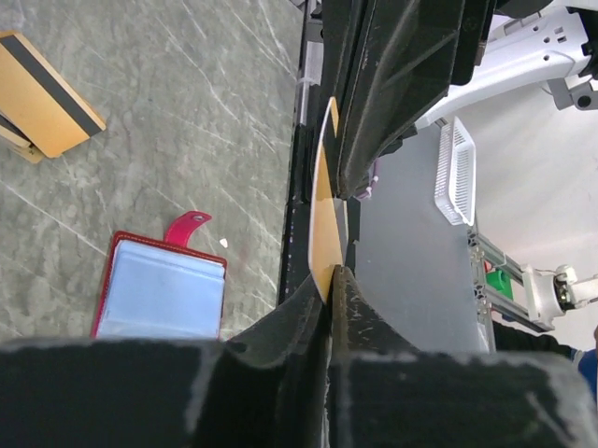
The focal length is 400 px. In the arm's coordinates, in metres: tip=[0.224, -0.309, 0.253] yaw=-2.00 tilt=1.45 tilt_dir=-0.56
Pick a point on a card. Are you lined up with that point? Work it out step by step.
Card: pixel (325, 216)
Spot straight below the gripper: (99, 356)
Error right in the picture ≈ -0.024 m, after correcting for the viewing angle (in raw pixels, the point is right of the landing spot)
Error up in the picture ≈ 0.005 m
Picture right, in the arm's axes = (cos(yaw), sin(yaw)) = (cos(-2.00), sin(-2.00)) = (-0.416, -0.909)
Picture up, in the arm's axes = (-sin(yaw), cos(yaw)) = (0.909, -0.416)
Move = error right × picture right + error up × picture up = -0.024 × (-0.416, -0.909) + 0.005 × (0.909, -0.416) = (0.015, 0.020) m
New position = tip + move = (0.224, -0.309) + (0.015, 0.020) = (0.239, -0.289) m
Distance to move = √(0.015² + 0.020²) = 0.025 m
Lined up (within 0.02 m)? 0.025 ≥ 0.02, so no
